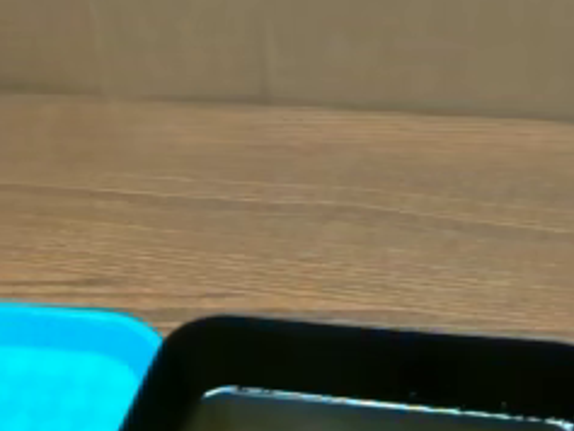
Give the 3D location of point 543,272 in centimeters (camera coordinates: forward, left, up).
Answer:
(42.4, -13.9, -3.0)

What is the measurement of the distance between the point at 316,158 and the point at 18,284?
215 millimetres

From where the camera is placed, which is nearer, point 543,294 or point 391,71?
point 543,294

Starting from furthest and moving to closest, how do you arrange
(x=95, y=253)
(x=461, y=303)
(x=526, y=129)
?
1. (x=526, y=129)
2. (x=95, y=253)
3. (x=461, y=303)

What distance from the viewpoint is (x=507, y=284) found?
0.417m

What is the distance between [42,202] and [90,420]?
0.205 metres

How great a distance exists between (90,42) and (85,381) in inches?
14.31

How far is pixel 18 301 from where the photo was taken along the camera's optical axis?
42.8cm

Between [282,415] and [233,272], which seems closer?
[282,415]

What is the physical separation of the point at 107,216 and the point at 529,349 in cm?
27.8

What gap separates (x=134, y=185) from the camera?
0.529 m

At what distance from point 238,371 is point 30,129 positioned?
34.1cm

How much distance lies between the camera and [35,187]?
1.747 ft

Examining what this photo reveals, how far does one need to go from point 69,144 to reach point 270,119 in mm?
152

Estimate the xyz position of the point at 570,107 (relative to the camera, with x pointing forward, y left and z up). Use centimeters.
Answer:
(58.2, -21.5, 8.2)

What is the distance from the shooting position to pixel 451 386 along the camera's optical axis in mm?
339

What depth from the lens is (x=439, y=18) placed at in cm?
56.8

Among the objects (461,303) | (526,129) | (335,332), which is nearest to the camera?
(335,332)

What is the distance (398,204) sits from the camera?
491 mm

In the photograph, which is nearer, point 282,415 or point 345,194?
point 282,415

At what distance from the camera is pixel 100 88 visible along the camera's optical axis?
67.3 cm

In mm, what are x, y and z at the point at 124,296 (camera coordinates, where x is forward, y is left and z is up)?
(426, 86, -42)

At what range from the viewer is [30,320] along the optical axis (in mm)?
393
